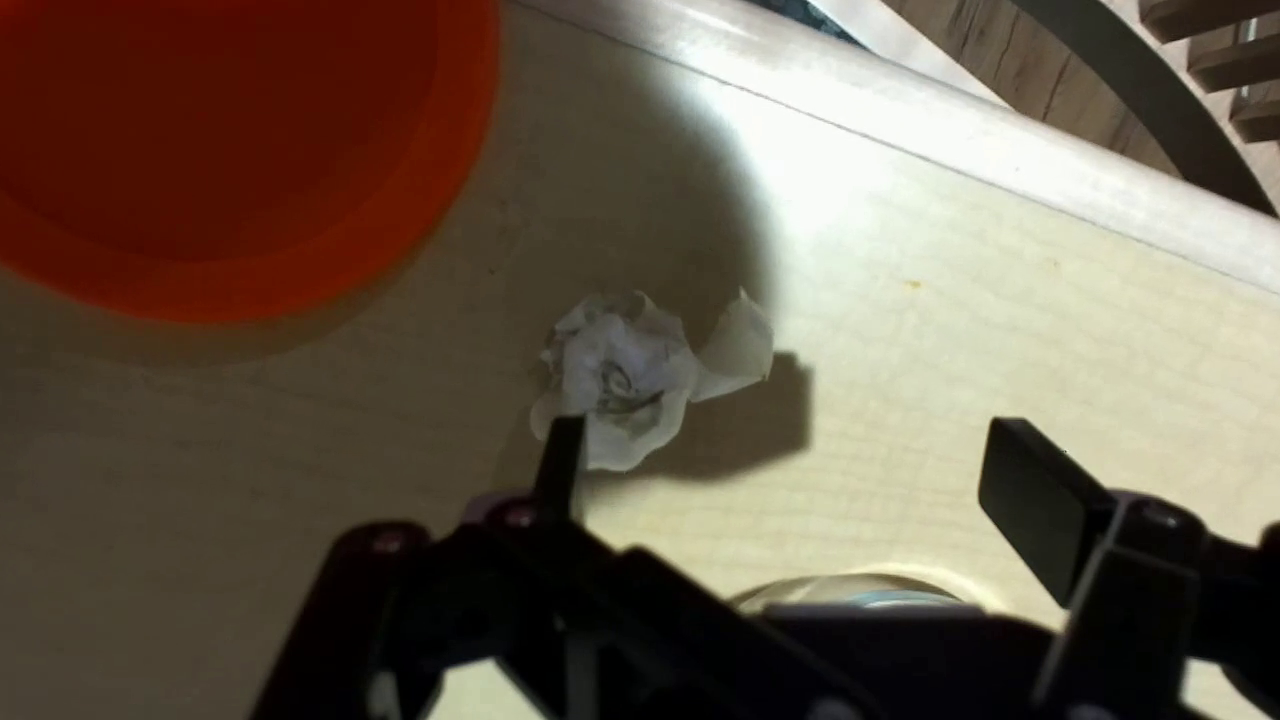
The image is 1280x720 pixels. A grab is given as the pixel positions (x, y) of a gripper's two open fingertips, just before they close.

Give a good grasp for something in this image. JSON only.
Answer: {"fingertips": [[530, 406], [716, 323]]}

